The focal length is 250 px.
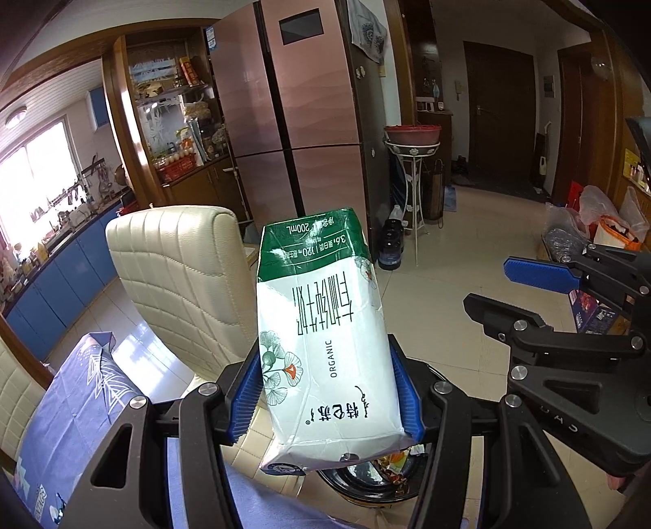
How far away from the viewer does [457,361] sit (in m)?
1.010

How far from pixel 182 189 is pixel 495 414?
176.3 centimetres

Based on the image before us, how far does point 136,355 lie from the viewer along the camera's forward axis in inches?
52.16

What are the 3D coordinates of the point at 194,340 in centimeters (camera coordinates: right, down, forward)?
(-24.1, 11.7, 40.6)

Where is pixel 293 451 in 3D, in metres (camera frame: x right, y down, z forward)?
(-0.012, 0.068, 0.080)

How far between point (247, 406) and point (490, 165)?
3.958m

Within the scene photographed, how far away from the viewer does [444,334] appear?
1141 millimetres

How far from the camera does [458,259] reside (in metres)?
1.545

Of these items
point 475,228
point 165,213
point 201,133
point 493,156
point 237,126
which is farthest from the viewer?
point 493,156

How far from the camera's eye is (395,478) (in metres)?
0.365

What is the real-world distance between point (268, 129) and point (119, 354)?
6.173 feet

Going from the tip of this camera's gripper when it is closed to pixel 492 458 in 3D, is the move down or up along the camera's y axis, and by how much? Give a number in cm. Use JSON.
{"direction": "down", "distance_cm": 2.3}

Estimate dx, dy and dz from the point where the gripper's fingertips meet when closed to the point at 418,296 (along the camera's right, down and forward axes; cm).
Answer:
(53.0, 7.7, 123.3)

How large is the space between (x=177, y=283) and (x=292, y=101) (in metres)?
1.137

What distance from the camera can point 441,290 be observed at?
1.369 meters

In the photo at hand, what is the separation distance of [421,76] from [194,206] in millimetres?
3024

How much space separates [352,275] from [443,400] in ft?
0.198

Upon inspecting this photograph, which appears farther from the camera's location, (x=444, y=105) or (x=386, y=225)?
(x=444, y=105)

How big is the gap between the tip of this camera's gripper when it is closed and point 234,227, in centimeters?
16.7

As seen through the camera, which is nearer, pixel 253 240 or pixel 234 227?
pixel 234 227

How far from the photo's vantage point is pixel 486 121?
239.4 cm

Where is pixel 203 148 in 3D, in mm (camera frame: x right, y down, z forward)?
(-866, -910, 1451)

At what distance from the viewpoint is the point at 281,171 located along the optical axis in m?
1.335

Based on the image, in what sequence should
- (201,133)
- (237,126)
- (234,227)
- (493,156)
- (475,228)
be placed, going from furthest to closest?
(493,156) > (475,228) > (201,133) > (237,126) > (234,227)

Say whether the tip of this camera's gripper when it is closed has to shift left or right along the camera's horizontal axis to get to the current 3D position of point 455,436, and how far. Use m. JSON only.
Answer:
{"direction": "right", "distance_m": 0.036}

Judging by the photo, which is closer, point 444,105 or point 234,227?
point 234,227

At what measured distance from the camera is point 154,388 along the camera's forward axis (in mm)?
1121
